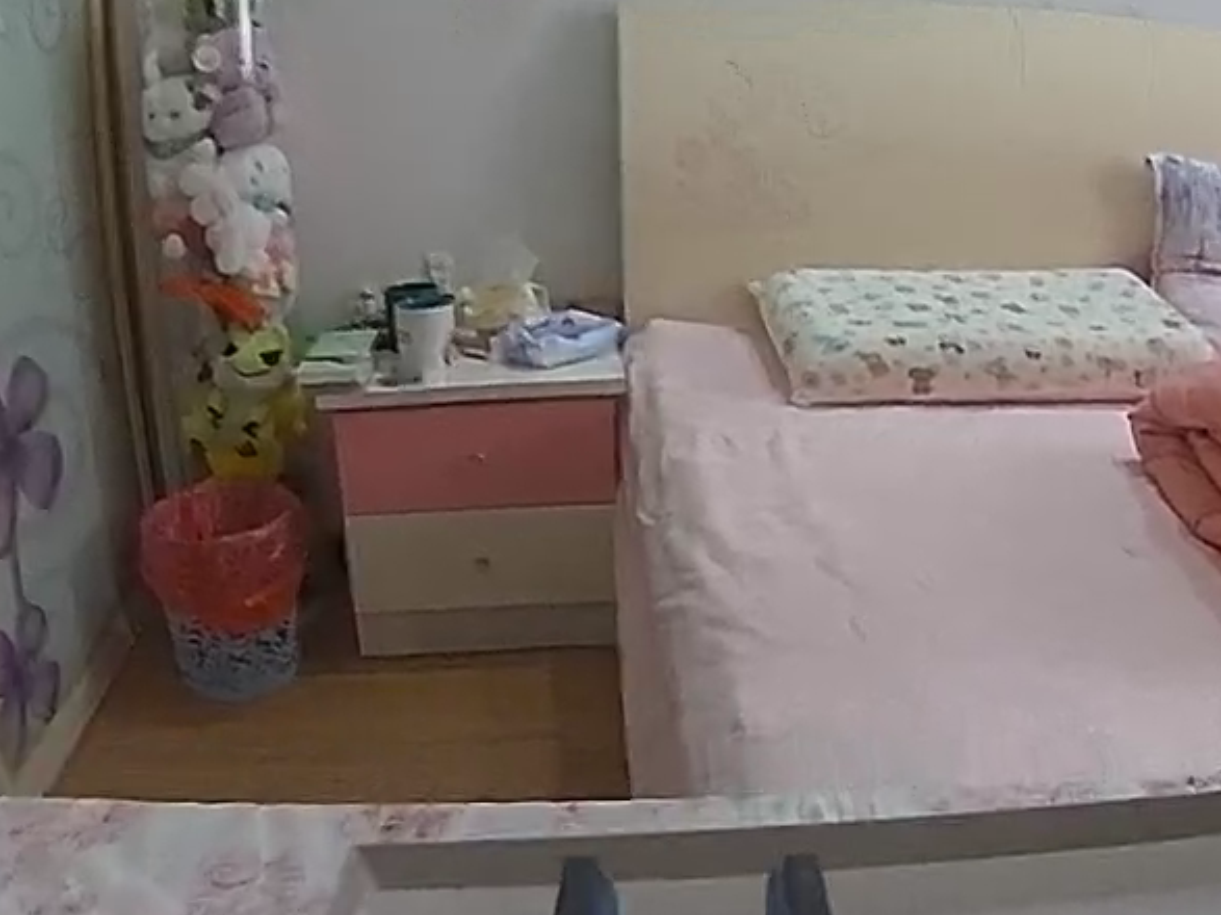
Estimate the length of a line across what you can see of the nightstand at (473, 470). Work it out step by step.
Actual span ≈ 46.0 cm
Opposite edges: (468, 360), (482, 649)
Span in the image = sqrt((482 - 468)^2 + (649 - 360)^2) = 289 px
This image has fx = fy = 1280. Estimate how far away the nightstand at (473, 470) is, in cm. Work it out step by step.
Depth = focal length * actual span / span in the image = 1280 * 46.0 / 289 = 203.7 cm
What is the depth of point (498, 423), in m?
1.892
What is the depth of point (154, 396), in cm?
218.0
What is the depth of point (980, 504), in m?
1.459
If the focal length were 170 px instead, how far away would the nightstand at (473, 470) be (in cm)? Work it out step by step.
Depth = focal length * actual span / span in the image = 170 * 46.0 / 289 = 27.1 cm
